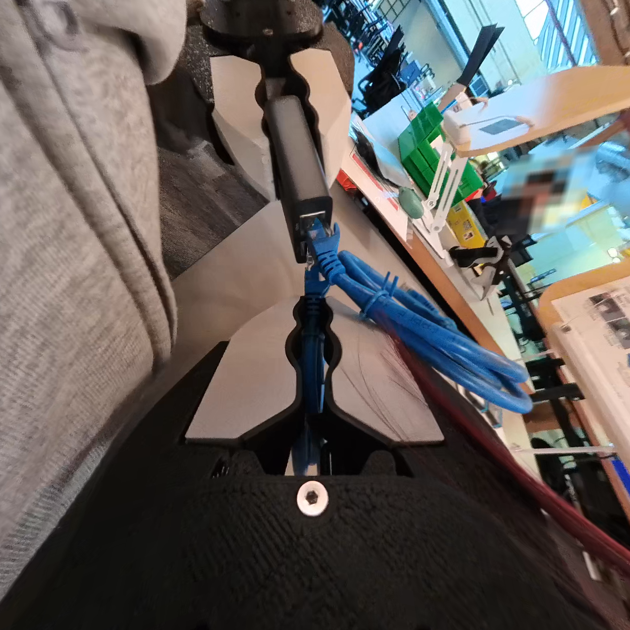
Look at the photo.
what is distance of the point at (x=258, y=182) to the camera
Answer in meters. 0.13 meters
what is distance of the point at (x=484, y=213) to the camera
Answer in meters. 1.72 meters
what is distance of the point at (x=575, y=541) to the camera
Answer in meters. 0.44 meters
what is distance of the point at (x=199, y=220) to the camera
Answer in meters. 1.14 meters
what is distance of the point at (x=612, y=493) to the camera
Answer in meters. 1.22 meters
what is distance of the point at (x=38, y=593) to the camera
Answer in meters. 0.10 meters
